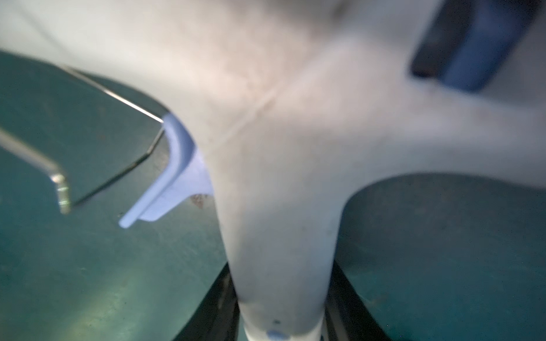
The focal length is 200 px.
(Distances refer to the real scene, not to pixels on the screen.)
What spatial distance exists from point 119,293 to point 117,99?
0.120m

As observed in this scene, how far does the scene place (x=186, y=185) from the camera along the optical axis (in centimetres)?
7.1

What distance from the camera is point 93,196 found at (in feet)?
0.287

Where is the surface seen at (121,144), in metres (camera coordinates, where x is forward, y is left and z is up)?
(0.072, 0.056, 0.009)

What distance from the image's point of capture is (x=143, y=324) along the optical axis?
141 mm

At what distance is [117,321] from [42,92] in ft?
0.484

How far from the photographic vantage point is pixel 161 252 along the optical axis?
10.4 centimetres

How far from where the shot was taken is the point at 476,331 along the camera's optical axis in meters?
0.109

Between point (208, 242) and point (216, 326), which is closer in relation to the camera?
point (216, 326)

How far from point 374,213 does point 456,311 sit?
7.6 cm

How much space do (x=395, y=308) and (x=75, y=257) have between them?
6.98 inches

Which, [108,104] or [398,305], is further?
[398,305]

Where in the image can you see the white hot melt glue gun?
(282, 208)

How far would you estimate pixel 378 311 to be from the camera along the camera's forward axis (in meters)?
0.109

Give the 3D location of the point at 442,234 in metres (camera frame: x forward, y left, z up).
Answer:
(0.083, -0.071, -0.025)

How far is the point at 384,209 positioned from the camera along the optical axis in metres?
0.080

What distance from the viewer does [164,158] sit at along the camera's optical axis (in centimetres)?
7.4
